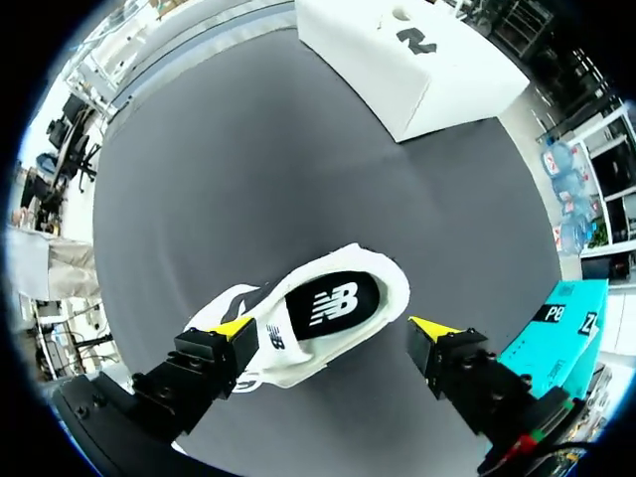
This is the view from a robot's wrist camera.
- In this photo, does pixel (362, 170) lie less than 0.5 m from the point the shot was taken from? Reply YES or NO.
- YES
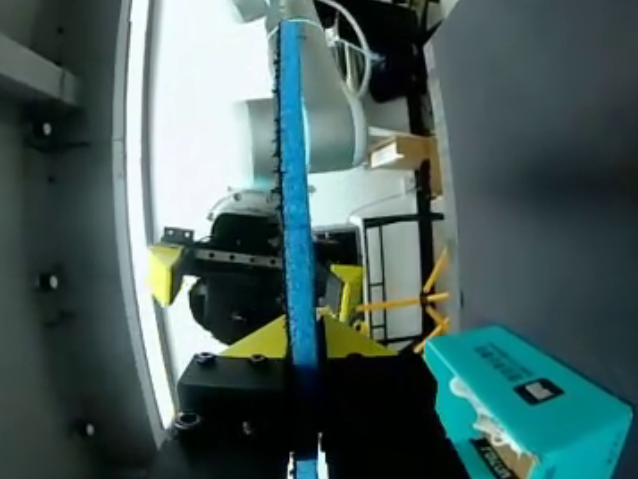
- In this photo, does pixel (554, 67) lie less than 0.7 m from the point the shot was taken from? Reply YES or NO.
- YES
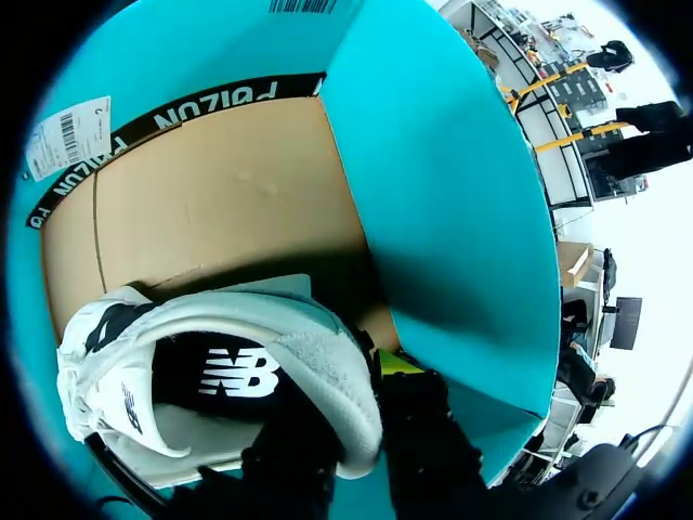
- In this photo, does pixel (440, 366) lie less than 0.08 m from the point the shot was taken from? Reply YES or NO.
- NO
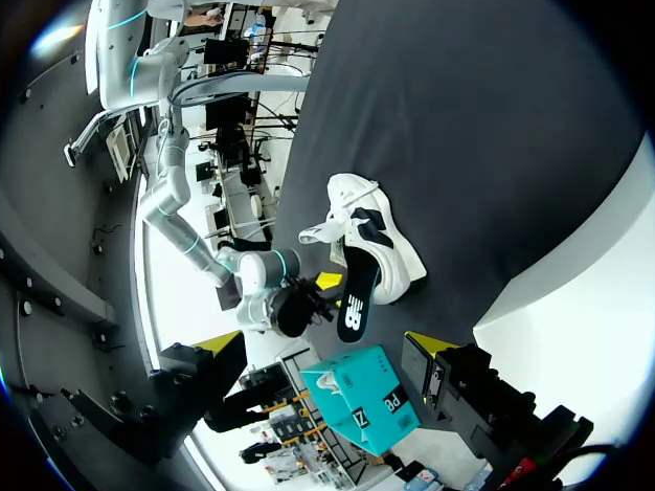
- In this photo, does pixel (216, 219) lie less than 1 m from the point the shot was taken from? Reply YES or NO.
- NO
